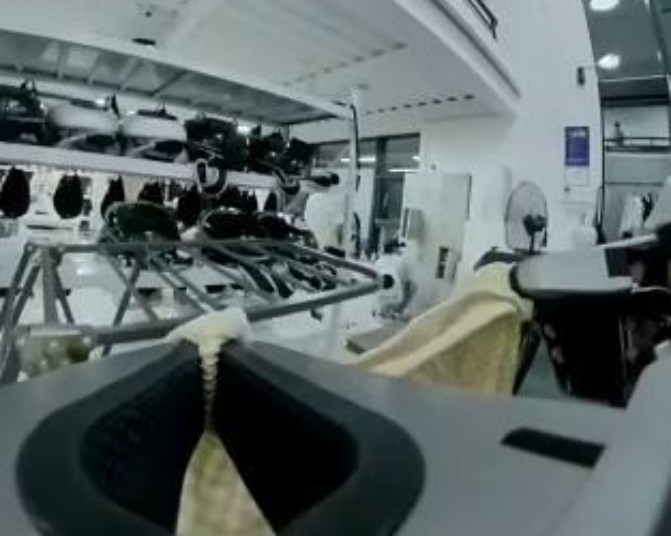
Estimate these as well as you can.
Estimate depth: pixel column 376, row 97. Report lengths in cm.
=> 441.1 cm
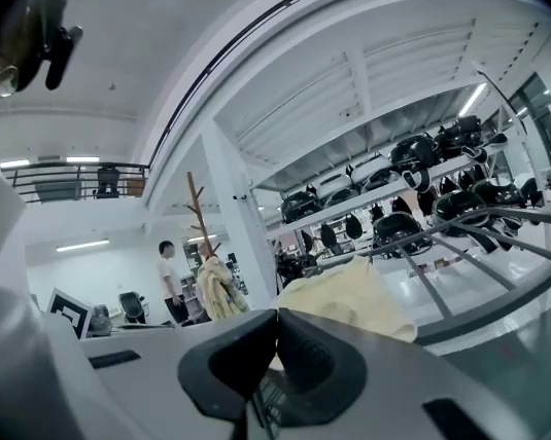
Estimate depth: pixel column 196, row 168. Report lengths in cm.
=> 203.7 cm
